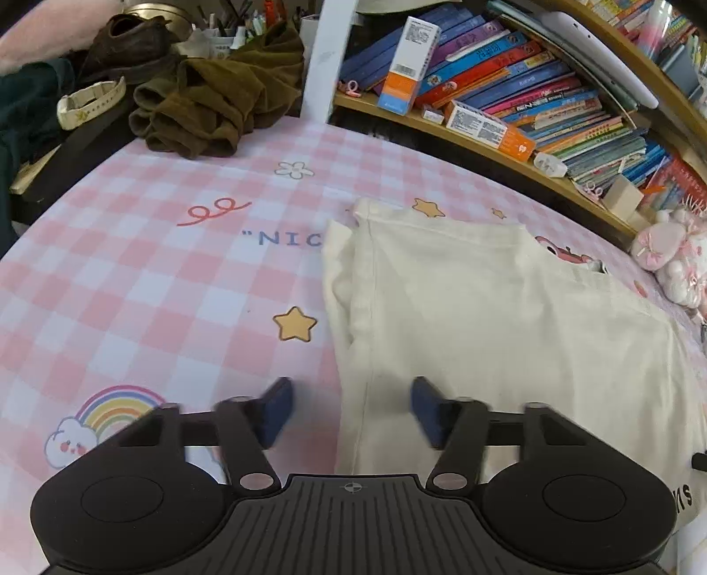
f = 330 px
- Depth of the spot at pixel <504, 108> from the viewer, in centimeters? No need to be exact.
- 42 cm
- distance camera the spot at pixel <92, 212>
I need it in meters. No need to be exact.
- 0.21 m
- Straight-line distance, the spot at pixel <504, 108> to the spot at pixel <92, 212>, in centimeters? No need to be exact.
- 56 cm
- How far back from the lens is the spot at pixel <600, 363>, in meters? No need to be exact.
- 0.23 m
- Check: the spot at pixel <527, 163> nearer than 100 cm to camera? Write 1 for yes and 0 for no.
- 1
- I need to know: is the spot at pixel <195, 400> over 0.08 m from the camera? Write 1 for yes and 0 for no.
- 1
